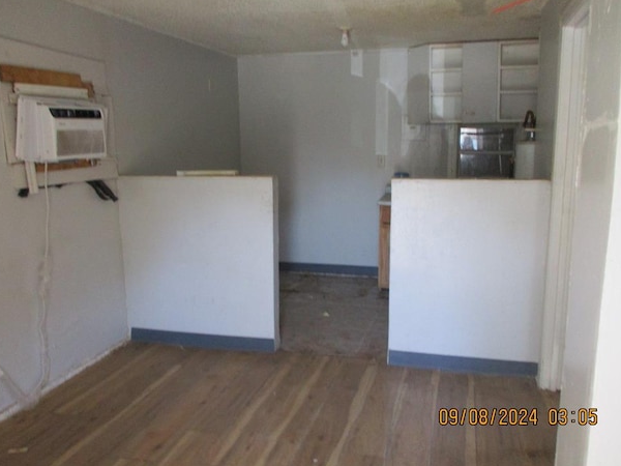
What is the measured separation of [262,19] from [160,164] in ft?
4.14

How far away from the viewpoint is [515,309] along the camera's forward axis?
3.06m

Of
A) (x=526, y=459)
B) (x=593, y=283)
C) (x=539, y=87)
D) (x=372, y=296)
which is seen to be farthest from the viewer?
(x=372, y=296)

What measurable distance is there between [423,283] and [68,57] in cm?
239

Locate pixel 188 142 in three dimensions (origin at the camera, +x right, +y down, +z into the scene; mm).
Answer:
(-986, -734, 4408)

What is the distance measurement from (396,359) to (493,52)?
2.70 meters

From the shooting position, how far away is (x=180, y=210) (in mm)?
3533

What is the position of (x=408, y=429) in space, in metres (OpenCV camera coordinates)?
(0.47, 0.94, 2.60)

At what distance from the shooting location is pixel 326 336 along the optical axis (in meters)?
3.80

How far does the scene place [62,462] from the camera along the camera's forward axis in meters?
2.35

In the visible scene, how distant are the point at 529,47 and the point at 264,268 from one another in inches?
114

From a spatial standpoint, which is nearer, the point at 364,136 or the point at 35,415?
the point at 35,415

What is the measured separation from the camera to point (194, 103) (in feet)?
14.7

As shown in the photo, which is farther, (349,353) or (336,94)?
(336,94)

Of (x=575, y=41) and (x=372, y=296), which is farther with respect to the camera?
(x=372, y=296)

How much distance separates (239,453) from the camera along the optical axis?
7.91 ft

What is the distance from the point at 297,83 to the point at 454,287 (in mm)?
2953

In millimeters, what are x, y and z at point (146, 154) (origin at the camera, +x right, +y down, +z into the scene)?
(-1151, -548, 3812)

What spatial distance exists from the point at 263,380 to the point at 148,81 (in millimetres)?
2203

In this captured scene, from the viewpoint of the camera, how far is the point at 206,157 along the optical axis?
476 centimetres

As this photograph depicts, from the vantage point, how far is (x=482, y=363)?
124 inches

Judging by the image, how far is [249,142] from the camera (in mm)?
5524

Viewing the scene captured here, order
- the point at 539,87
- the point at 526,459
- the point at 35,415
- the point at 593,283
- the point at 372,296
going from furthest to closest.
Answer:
the point at 372,296 > the point at 539,87 > the point at 35,415 > the point at 526,459 > the point at 593,283
